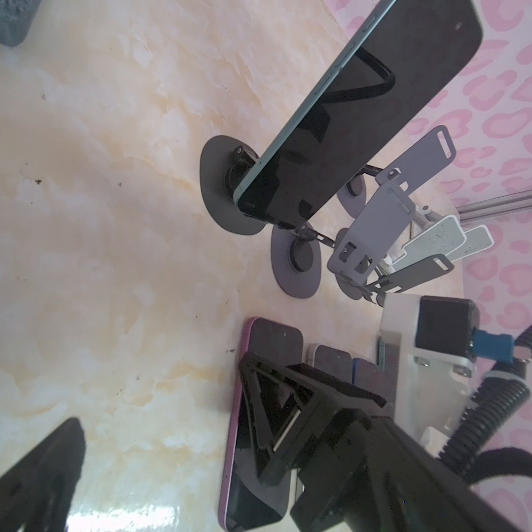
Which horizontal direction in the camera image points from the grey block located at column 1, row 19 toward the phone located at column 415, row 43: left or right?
right
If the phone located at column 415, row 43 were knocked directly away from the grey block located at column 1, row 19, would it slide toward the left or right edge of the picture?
right
